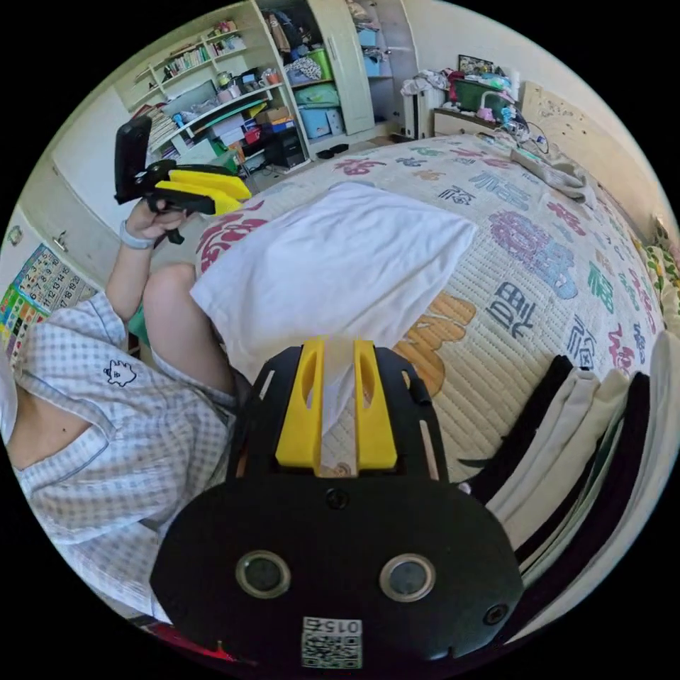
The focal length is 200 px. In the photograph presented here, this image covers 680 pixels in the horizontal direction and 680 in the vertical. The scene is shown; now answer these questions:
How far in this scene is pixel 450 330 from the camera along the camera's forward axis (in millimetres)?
195

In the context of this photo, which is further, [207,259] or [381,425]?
[207,259]

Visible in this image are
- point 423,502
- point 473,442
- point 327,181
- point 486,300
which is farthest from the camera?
point 327,181

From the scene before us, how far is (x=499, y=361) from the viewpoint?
17.2 centimetres

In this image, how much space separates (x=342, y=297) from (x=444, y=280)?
127 mm

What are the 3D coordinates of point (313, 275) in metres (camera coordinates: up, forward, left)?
(0.079, 0.235, 0.033)

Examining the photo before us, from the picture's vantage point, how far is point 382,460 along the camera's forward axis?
5.7cm

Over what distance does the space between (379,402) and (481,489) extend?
0.17m

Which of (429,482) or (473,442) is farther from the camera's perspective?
(473,442)

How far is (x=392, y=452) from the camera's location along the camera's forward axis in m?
0.06

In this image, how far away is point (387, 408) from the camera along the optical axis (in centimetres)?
7.4

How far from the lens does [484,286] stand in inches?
8.04

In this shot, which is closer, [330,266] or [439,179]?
[330,266]

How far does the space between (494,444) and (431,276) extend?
20.0cm

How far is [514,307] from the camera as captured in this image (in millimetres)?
186

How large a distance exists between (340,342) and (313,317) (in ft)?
0.14

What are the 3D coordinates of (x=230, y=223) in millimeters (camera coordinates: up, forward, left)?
(235, 323, 220)

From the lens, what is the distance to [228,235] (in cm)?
30.5

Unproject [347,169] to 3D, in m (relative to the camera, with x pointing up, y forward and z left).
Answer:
(0.402, 0.370, -0.017)

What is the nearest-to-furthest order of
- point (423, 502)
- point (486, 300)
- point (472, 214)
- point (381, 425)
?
point (423, 502), point (381, 425), point (486, 300), point (472, 214)

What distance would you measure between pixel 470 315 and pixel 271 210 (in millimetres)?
380

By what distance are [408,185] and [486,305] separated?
0.938 ft

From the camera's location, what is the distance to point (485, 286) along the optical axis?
204 millimetres
